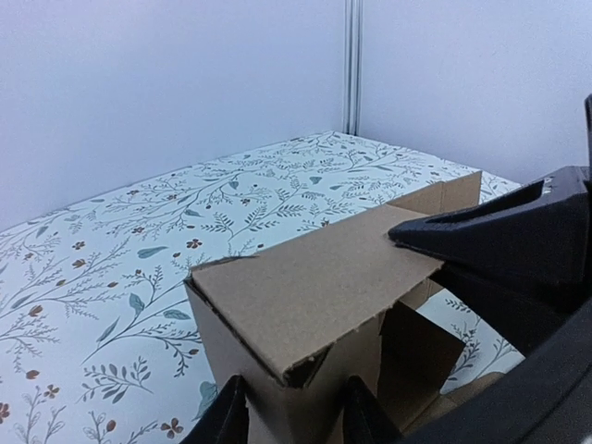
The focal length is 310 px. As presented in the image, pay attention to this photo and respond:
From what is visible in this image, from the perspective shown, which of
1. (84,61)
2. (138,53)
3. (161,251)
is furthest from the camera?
(138,53)

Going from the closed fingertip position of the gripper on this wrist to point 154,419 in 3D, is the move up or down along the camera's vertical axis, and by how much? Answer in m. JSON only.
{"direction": "down", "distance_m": 0.064}

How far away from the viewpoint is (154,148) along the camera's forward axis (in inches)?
18.53

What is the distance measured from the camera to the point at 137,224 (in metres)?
0.344

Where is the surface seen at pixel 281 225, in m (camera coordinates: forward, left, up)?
(0.342, 0.013, -0.009)

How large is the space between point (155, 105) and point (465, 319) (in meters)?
0.495

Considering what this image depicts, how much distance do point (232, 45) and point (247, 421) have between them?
0.562 metres

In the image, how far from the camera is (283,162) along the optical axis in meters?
0.530

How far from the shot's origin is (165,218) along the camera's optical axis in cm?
35.7

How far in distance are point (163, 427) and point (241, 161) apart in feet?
1.504

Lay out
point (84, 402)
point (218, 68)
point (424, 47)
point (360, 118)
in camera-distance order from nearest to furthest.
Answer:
point (84, 402) < point (218, 68) < point (424, 47) < point (360, 118)

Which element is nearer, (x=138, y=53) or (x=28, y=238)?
(x=28, y=238)

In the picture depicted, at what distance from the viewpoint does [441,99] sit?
58.6 cm

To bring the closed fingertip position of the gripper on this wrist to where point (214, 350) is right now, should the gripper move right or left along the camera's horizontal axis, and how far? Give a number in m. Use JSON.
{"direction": "left", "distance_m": 0.028}

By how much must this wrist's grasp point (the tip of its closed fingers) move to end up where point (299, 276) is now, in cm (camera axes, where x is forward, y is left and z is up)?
(0.6, -0.2, 3.4)

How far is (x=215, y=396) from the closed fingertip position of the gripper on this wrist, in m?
0.100

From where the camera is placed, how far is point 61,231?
1.074 ft

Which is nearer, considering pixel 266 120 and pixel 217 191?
pixel 217 191

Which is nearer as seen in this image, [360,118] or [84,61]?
[84,61]

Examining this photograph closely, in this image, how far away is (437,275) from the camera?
0.100 meters

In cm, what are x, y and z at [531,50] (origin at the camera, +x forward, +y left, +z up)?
(40.7, -43.6, 30.4)

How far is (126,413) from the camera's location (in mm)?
144

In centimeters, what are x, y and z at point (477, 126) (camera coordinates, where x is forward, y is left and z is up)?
(54.4, -37.2, 18.2)

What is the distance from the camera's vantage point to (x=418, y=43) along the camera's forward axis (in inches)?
22.73

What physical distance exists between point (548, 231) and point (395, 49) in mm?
705

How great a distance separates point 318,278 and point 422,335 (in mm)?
108

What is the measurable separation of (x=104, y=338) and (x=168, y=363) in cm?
6.0
